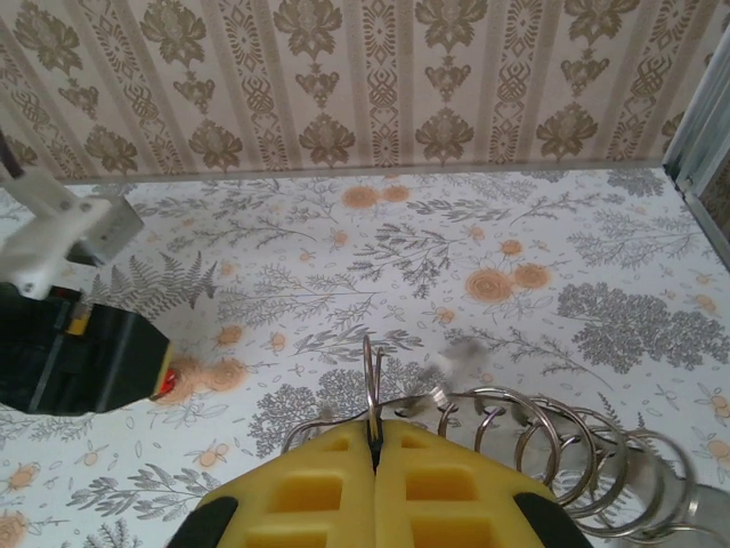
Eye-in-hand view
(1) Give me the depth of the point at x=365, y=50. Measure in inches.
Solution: approx. 18.2 in
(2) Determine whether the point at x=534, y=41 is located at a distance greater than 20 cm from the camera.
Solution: yes
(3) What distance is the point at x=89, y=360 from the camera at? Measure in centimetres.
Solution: approx. 25.0 cm
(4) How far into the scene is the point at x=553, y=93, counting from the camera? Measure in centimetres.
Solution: approx. 48.6 cm
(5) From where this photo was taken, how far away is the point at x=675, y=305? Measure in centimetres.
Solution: approx. 37.7 cm
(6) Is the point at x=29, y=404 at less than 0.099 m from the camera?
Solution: no
